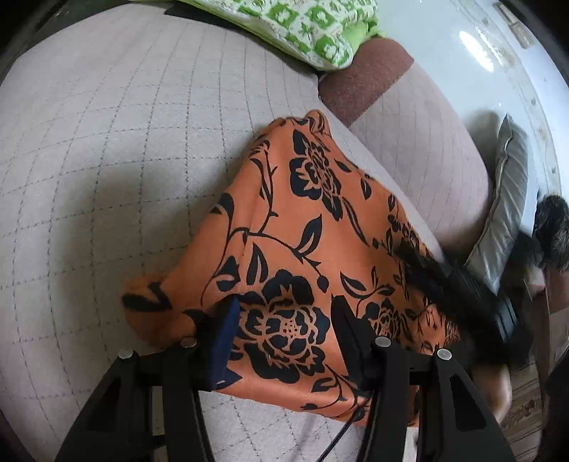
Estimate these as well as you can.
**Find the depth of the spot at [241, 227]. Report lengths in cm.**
Measured from the camera, the spot at [241, 227] is 11.3 cm away.

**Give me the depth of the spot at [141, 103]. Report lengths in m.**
The range from the camera to the spot at [141, 103] is 0.130 m.

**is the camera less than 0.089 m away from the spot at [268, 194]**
no

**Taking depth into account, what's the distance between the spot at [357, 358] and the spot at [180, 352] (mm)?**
Taking depth into account, the spot at [357, 358] and the spot at [180, 352] are 65 mm apart.

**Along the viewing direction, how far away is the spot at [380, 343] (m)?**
From the lens, the spot at [380, 343] is about 0.070 m away.

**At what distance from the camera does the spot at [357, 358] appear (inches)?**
The distance from the camera to the spot at [357, 358] is 2.8 in.

